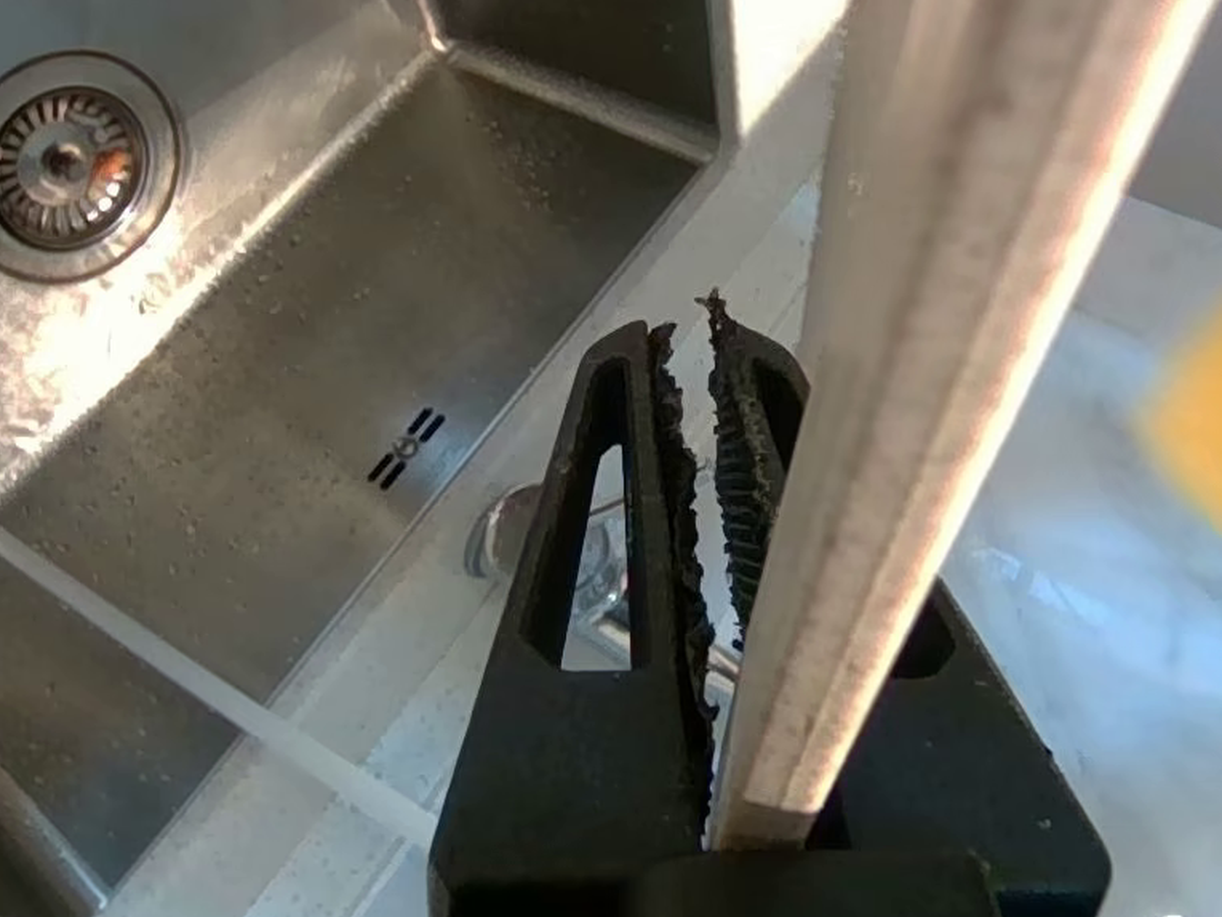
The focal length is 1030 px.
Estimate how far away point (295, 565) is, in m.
0.51
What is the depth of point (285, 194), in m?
0.61
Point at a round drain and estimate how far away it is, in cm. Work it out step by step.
Location: (69, 136)
Edges: (64, 53), (64, 279)
Apparent span = 279 − 53 = 226 px
Actual span ≈ 11.1 cm
Depth = focal length × actual span / apparent span = 1030 × 11.1 / 226 = 50.6 cm
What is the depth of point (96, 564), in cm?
51.6
